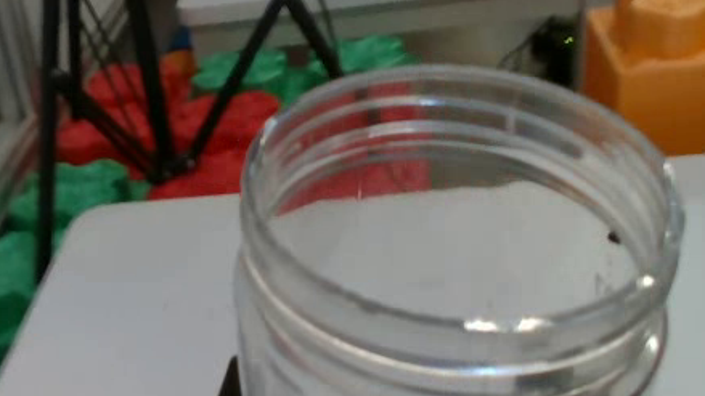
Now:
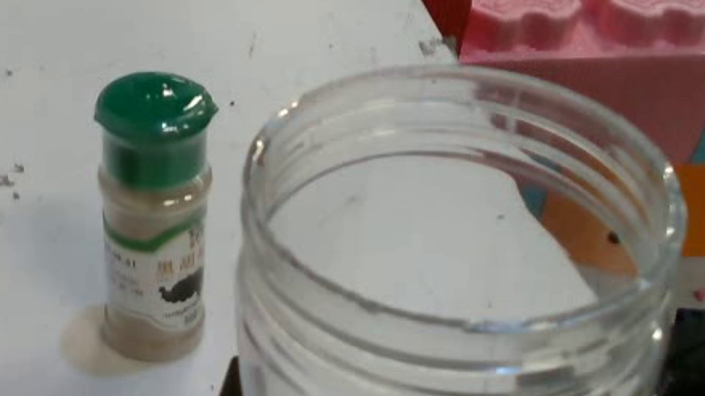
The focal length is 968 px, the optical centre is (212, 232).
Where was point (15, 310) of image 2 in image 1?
out of view
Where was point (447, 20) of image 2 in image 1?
out of view
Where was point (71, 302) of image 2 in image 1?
out of view
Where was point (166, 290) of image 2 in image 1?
out of view
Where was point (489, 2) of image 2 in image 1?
out of view
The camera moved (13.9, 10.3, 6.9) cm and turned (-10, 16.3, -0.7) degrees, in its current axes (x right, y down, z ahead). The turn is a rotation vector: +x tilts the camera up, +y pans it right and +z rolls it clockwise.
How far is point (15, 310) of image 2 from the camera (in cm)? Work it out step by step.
Match in image 1: out of view, so can't triangulate
Estimated depth ≈ 37.5 cm
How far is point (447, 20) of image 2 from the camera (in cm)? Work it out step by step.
Match in image 1: out of view, so can't triangulate
Estimated depth ≈ 94.0 cm
